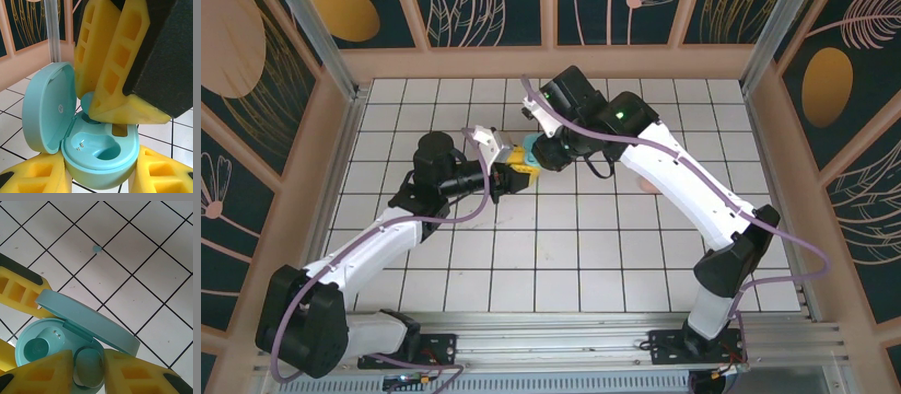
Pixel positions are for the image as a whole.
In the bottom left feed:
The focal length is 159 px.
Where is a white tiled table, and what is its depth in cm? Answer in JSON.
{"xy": [148, 261], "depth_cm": 38.5}
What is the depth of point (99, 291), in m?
0.38
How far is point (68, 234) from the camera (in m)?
0.41
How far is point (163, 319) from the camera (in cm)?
36.1
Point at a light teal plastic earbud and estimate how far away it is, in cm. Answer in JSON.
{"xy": [88, 372], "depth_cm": 8.4}
